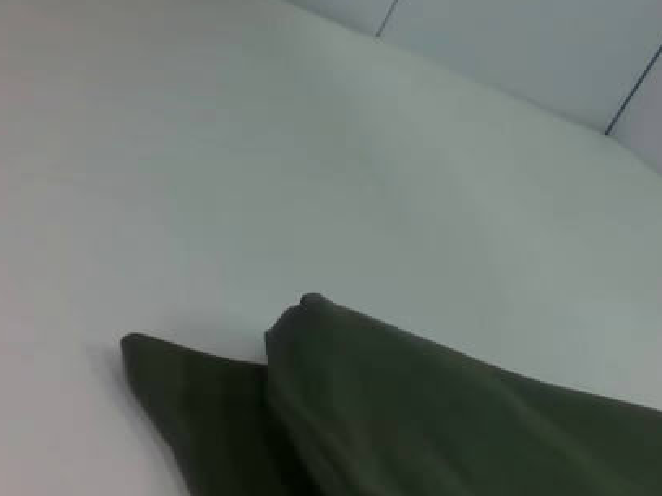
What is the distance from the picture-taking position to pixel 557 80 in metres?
1.226

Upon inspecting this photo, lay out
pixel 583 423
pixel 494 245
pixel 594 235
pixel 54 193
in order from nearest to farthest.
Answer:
pixel 54 193 → pixel 583 423 → pixel 494 245 → pixel 594 235

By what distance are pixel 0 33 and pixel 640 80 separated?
0.958 metres

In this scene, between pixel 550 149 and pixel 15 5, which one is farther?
pixel 550 149

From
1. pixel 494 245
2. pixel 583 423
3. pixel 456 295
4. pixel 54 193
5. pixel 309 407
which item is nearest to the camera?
pixel 309 407

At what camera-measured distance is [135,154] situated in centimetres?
46.9

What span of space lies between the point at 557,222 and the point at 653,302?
10.2 centimetres

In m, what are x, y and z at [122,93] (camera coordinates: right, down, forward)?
(-0.113, -0.084, 0.536)

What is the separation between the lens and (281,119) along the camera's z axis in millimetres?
644

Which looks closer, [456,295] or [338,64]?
[456,295]

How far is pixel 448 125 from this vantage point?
880 mm

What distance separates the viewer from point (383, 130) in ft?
2.467

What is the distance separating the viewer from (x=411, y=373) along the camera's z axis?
0.404 m

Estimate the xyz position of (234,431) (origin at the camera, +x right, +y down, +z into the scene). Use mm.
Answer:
(-30, 57, 311)

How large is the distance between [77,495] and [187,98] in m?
0.365

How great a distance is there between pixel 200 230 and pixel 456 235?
221 mm

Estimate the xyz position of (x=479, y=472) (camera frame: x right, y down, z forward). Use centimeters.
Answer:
(5.4, 8.2, 36.6)

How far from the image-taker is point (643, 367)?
0.560m

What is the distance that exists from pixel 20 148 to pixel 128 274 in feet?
0.298

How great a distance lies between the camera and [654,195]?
1.091 metres

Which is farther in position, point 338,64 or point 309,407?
point 338,64

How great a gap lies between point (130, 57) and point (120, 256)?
0.845ft

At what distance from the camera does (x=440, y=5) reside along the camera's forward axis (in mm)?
1100
